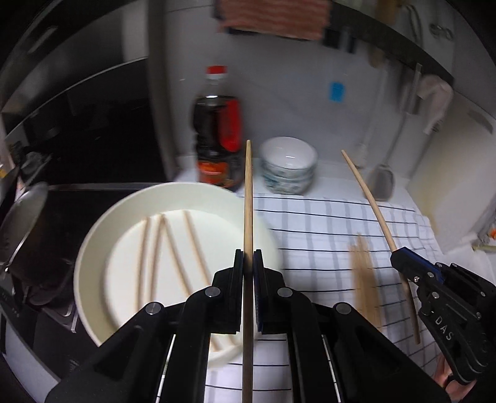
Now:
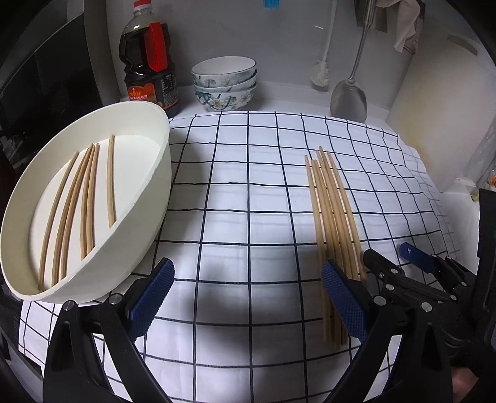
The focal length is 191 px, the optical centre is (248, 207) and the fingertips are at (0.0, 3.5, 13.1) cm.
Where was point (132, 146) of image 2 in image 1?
[213, 226]
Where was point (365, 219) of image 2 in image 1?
[385, 290]
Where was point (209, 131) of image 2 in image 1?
[277, 217]
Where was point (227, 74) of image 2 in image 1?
[296, 170]
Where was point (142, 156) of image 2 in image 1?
[228, 241]
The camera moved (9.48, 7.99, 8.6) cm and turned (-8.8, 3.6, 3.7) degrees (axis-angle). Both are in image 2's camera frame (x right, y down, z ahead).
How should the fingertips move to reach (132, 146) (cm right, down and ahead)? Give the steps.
Match in image 1: (213, 226)
Lens distortion: too large to triangulate
Depth by eye ≈ 23.2 cm
Right of the camera ≈ -17.0 cm
Down from the camera ≈ -9.0 cm
Offset = (right, down, depth) − fingertips = (-17.0, -9.0, 23.2) − (0.0, 3.5, 13.1) = (-17.0, -12.5, 10.1) cm
Would the fingertips close on that exact spot? no
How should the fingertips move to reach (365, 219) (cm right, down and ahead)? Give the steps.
Match in image 1: (385, 290)
Lens distortion: too large to triangulate
Depth by eye ≈ 21.2 cm
Right of the camera ≈ 15.2 cm
Down from the camera ≈ 1.5 cm
Offset = (right, down, depth) − fingertips = (15.2, 1.5, 21.2) − (0.0, 3.5, 13.1) = (15.2, -2.0, 8.1) cm
Would the fingertips close on that exact spot? no
